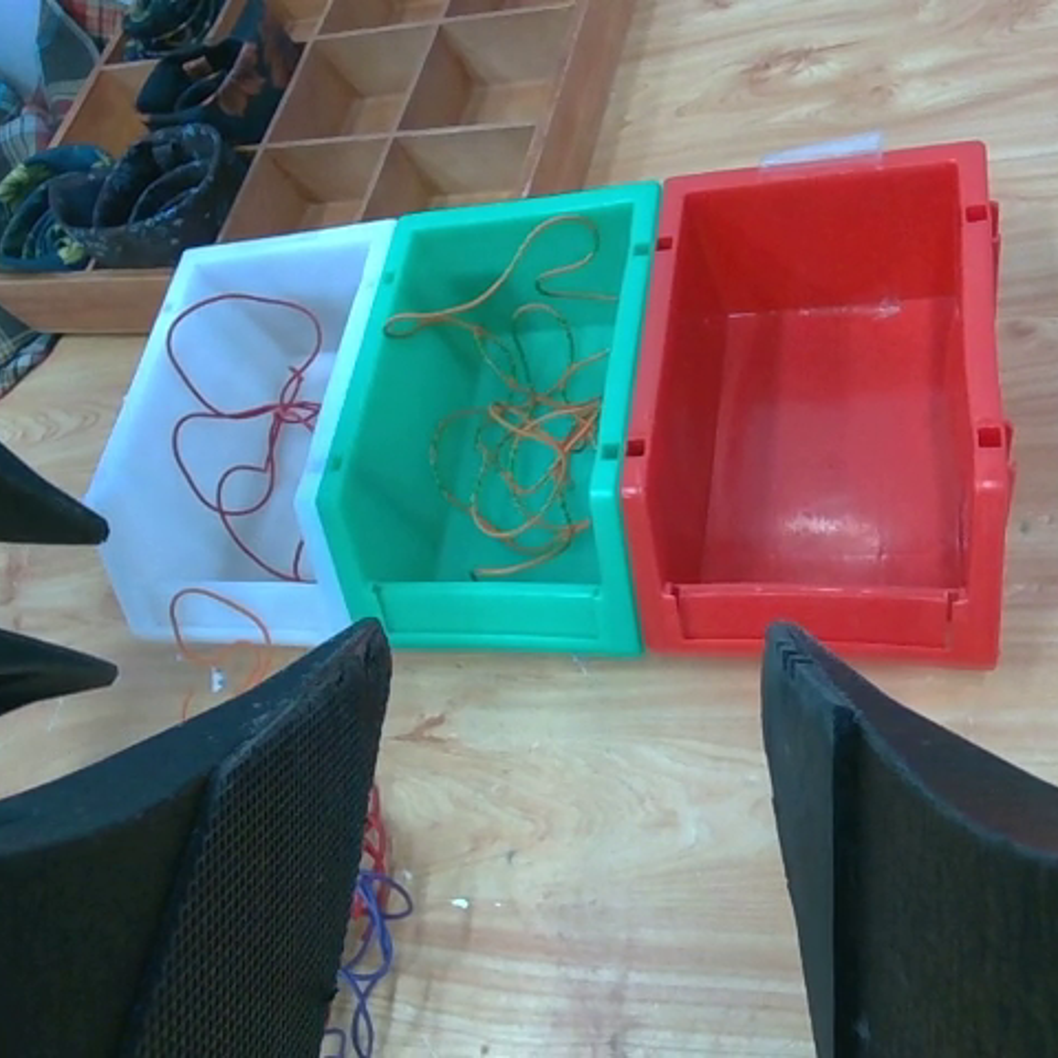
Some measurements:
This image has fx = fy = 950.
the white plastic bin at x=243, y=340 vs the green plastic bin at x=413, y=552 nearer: green plastic bin
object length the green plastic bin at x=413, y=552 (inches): 7.3
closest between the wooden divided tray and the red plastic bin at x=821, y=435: red plastic bin
